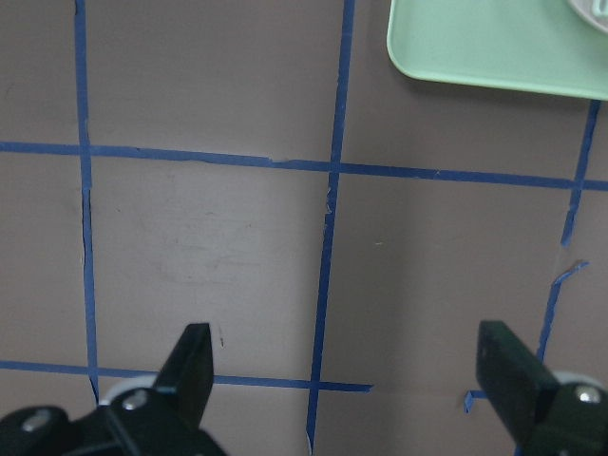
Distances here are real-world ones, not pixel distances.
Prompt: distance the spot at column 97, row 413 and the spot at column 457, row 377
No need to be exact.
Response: about 45 centimetres

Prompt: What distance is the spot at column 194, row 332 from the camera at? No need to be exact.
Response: about 13 centimetres

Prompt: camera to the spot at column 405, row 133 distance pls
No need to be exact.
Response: about 42 centimetres

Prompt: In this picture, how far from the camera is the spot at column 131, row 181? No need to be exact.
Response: about 43 centimetres

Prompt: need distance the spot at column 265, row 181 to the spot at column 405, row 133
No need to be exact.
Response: about 14 centimetres

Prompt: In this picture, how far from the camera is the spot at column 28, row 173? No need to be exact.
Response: about 43 centimetres

